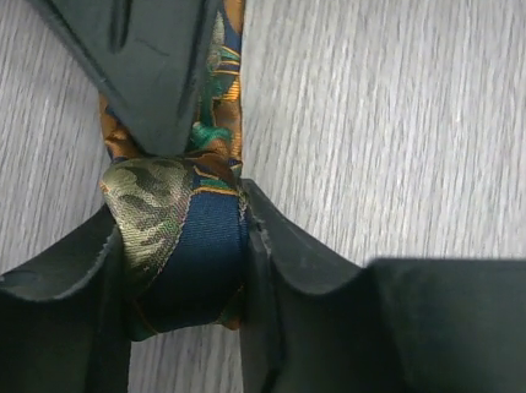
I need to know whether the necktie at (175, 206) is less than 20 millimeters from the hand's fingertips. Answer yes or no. No
